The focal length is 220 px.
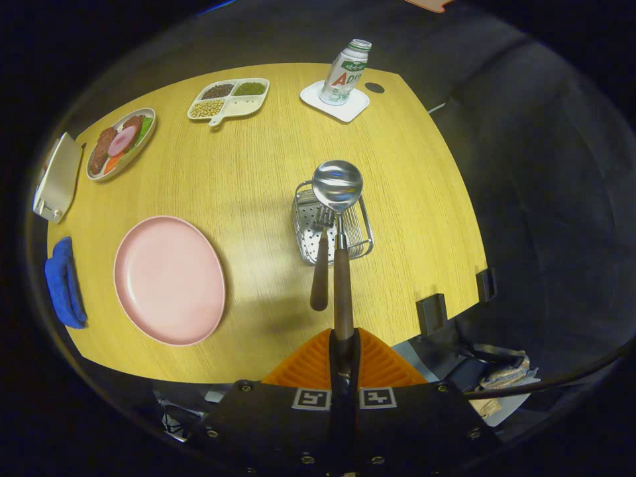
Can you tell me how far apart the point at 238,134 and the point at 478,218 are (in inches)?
33.01

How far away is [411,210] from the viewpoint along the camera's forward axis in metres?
0.384

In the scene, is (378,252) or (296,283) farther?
(378,252)

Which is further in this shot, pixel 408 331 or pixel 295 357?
pixel 408 331

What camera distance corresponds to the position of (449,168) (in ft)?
1.438

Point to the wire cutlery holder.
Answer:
(356, 228)

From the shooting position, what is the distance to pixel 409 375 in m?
0.074

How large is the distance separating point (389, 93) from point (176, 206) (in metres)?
0.624

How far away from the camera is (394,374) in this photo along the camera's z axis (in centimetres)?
7.8

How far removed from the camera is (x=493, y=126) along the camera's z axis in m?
0.446

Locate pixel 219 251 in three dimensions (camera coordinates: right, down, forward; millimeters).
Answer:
(-149, 20, 303)

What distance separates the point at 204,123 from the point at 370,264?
456 mm

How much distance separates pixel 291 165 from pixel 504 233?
750 millimetres

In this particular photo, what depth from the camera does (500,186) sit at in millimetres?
528

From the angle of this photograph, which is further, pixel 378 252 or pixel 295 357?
pixel 378 252

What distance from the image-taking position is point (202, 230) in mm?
305

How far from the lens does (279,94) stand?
391 millimetres

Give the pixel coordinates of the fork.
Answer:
(320, 265)

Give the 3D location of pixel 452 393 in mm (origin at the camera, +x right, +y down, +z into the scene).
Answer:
(48, 68, 49)
